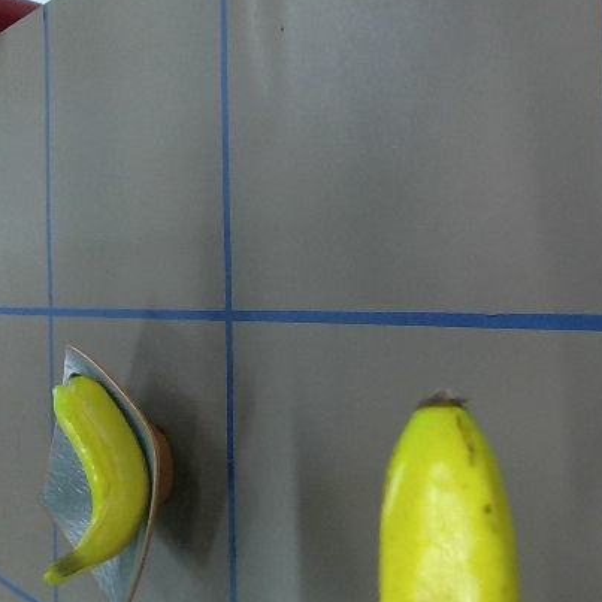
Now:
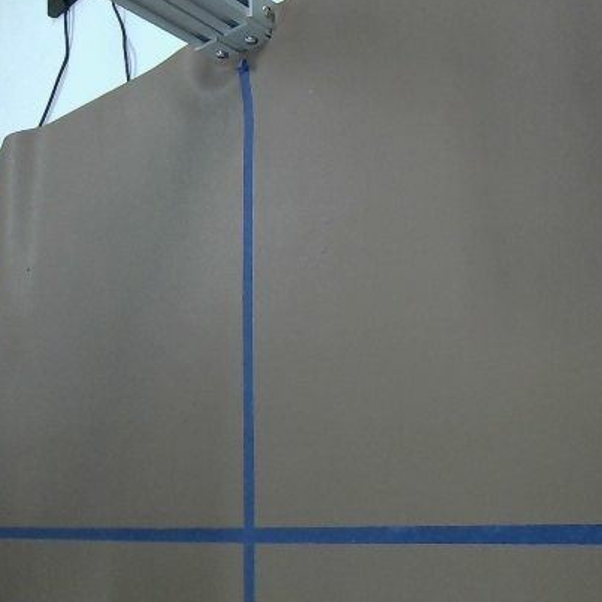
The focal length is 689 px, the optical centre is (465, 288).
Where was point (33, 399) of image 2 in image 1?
[305, 177]
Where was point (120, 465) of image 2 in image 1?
[429, 246]
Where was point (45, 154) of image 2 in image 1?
out of view
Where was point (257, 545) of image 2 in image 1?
out of view
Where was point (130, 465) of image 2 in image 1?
[444, 246]
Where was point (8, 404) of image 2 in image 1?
[272, 183]
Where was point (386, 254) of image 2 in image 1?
out of view
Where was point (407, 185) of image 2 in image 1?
out of view
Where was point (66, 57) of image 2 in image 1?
out of view
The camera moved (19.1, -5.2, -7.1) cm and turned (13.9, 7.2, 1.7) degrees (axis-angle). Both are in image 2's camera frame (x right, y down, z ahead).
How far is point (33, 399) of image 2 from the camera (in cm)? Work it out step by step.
Same point in image 1: (305, 177)
Lens distortion: small
With the camera's turn undone = (305, 177) rotated by (-13.9, -7.2, -1.7) degrees = (211, 351)
Disparity in x = 211 − 33 = 178 px
Pixels from centre = 211 − 465 = -254 px
Depth = (focal length × move right − pixels from centre × move ahead) / disparity = (689 × 19.1 − (-254) × (-7.1)) / 178 = (13159.9 − 1803.4) / 178 = 11356.5 / 178 = 63.8 cm
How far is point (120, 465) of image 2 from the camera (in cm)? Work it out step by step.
Same point in image 1: (429, 246)
Lens distortion: small
With the camera's turn undone = (429, 246) rotated by (-13.9, -7.2, -1.7) degrees = (341, 418)
Disparity in x = 341 − 120 = 221 px
Pixels from centre = 341 − 465 = -124 px
Depth = (focal length × move right − pixels from centre × move ahead) / disparity = (689 × 19.1 − (-124) × (-7.1)) / 221 = (13159.9 − 880.4) / 221 = 12279.5 / 221 = 55.6 cm
